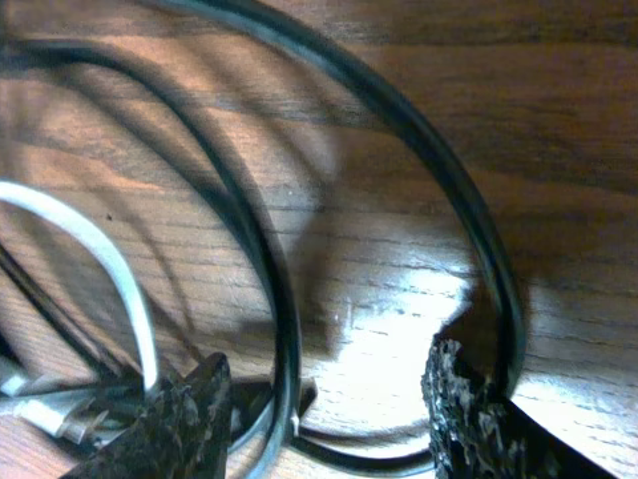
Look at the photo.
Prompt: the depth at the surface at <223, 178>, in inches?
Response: 3.8 inches.

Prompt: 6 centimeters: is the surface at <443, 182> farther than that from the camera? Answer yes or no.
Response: Yes.

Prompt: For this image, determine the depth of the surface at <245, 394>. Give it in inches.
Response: 5.0 inches.

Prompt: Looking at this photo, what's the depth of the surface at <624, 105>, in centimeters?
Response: 6.1 centimeters.

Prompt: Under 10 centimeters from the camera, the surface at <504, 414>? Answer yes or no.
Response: Yes.

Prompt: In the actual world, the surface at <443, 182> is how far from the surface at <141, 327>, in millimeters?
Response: 103 millimeters.

